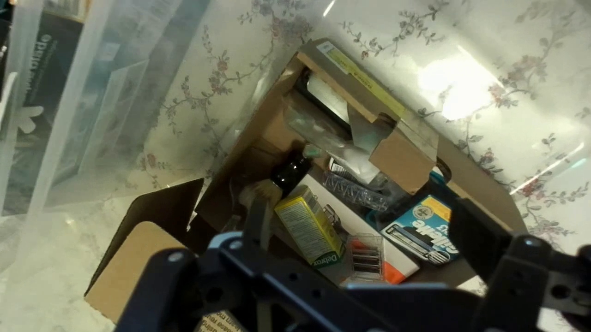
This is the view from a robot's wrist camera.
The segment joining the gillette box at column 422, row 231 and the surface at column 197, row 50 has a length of 34.7 cm.
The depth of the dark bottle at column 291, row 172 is 42.8 cm.
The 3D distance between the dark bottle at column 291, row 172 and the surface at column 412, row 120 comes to 15.8 cm.
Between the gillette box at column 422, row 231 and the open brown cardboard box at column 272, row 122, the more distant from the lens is the open brown cardboard box.
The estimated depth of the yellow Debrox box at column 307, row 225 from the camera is 42.0 cm.
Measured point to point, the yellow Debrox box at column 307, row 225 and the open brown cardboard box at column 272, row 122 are 14.1 cm apart.
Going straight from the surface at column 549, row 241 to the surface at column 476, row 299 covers 40.6 cm.
